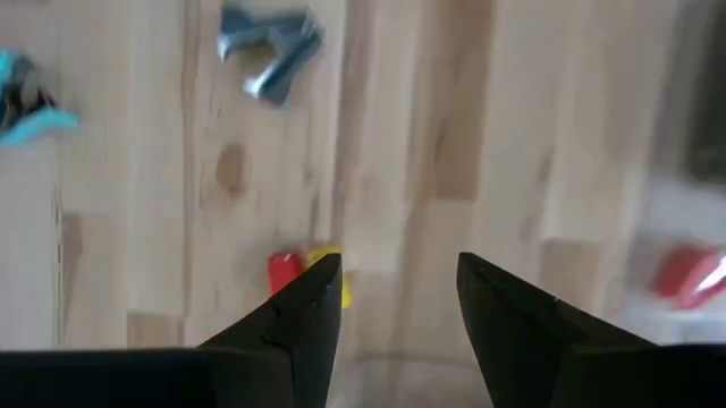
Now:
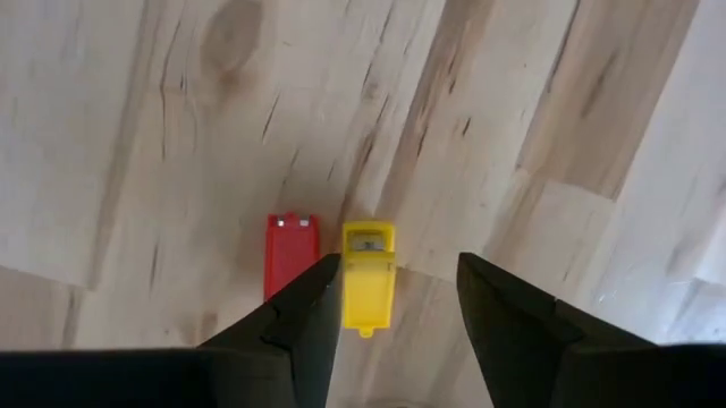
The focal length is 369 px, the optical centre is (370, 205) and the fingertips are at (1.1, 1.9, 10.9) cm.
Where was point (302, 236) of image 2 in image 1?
[286, 265]
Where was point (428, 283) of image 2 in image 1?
[371, 277]
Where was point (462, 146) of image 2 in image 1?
[369, 194]
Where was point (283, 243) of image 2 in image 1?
[277, 270]
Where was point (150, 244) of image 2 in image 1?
[212, 284]
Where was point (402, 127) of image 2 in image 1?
[331, 191]
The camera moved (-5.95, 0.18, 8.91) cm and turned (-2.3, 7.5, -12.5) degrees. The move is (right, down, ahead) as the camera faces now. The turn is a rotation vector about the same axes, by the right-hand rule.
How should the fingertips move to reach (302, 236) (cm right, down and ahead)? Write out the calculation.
In image 1: (286, 265)
Lens distortion: small
Corrected for the turn = (286, 265) rotated by (2.3, -7.5, 12.5) degrees = (224, 227)
Disparity in x = 224 - 302 = -78 px
Pixels from centre = 224 - 370 = -146 px
Depth = (focal length · move right - pixels from centre · move ahead) / disparity = (369 · (-5.95) - (-146) · 8.91) / (-78) = (-2195.55 - (-1300.86)) / (-78) = -894.69 / (-78) = 11.5 cm
Right of the camera = (x - centre x) · depth / focal length = (302 - 370) · 11.5 / 369 = -2.1 cm
Down from the camera = (y - centre y) · depth / focal length = (236 - 205) · 11.5 / 369 = 1.0 cm
Offset = (right, down, depth) - fingertips = (-2.1, 1.0, 11.5) - (1.1, 1.9, 10.9) = (-3.2, -0.9, 0.6) cm
Between the fingers? maybe
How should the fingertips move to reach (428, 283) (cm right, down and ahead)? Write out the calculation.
In image 1: (371, 277)
Lens distortion: small
Corrected for the turn = (371, 277) rotated by (2.3, -7.5, 12.5) degrees = (309, 256)
Disparity in x = 309 - 428 = -119 px
Pixels from centre = 309 - 370 = -61 px
Depth = (focal length · move right - pixels from centre · move ahead) / disparity = (369 · (-5.95) - (-61) · 8.91) / (-119) = (-2195.55 - (-543.51)) / (-119) = -1652.04 / (-119) = 13.9 cm
Right of the camera = (x - centre x) · depth / focal length = (428 - 370) · 13.9 / 369 = 2.2 cm
Down from the camera = (y - centre y) · depth / focal length = (283 - 205) · 13.9 / 369 = 2.9 cm
Offset = (right, down, depth) - fingertips = (2.2, 2.9, 13.9) - (1.1, 1.9, 10.9) = (1.1, 1.0, 3.0) cm
Between the fingers? no
